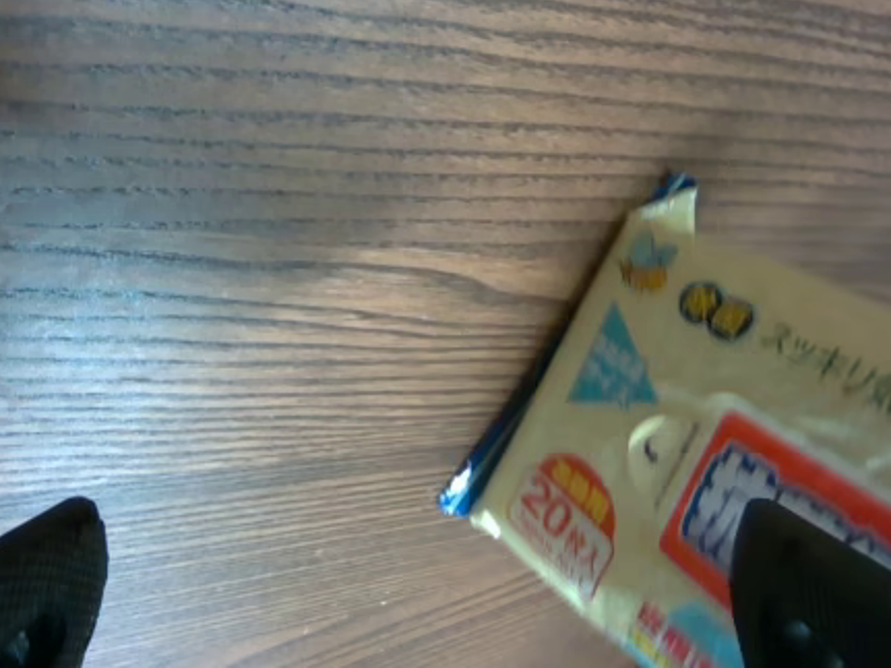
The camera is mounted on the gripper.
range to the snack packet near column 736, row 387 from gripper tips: 11.8 cm
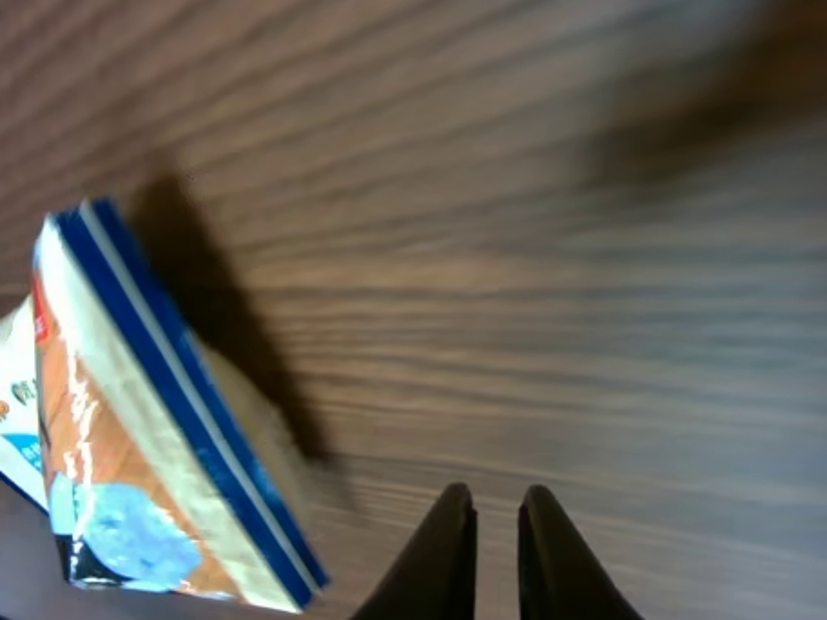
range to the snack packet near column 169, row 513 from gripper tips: 11.8 cm
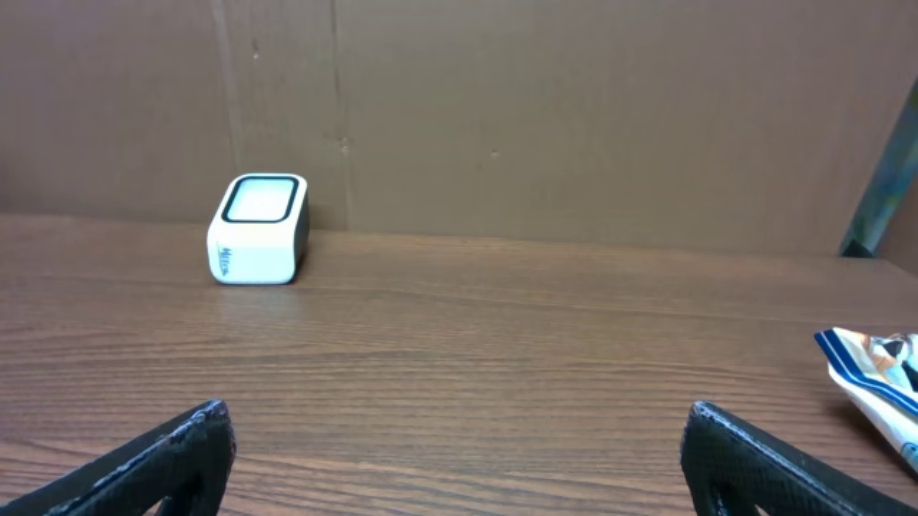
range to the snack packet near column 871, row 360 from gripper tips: 37.9 cm
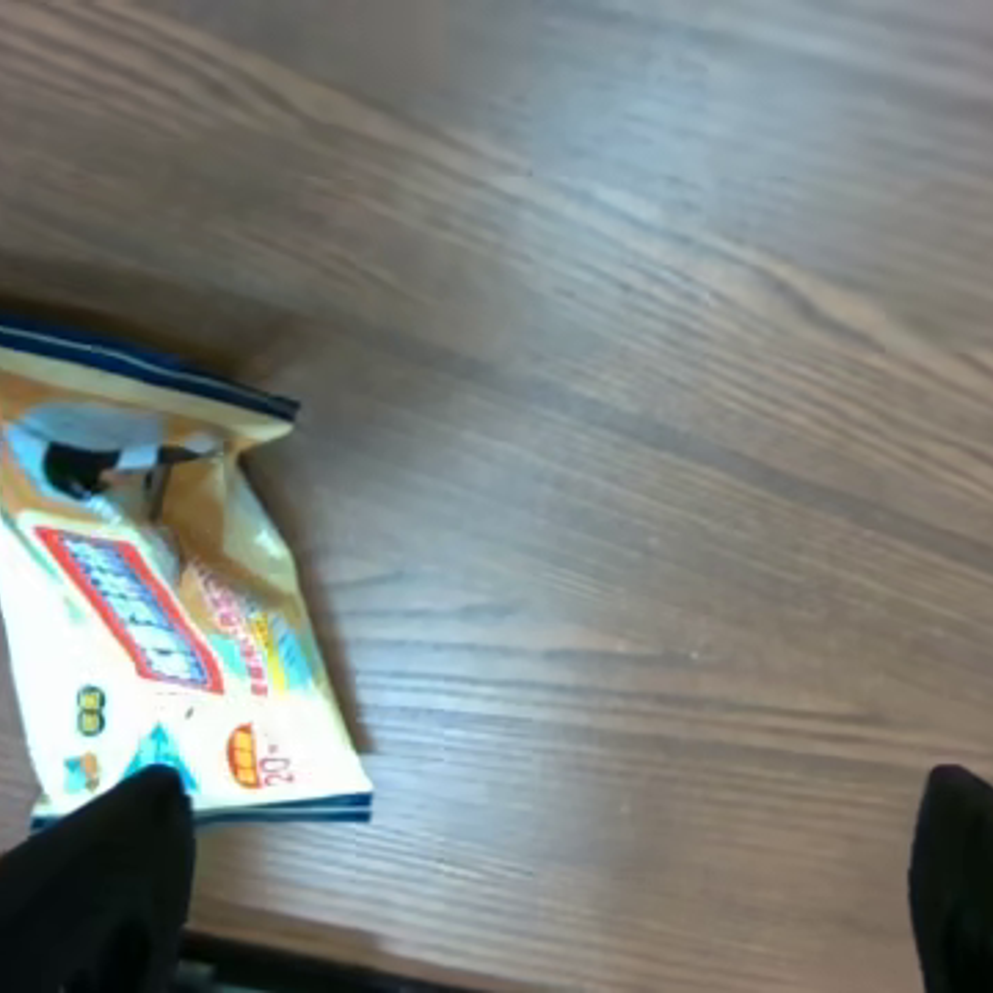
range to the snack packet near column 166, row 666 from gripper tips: 28.3 cm
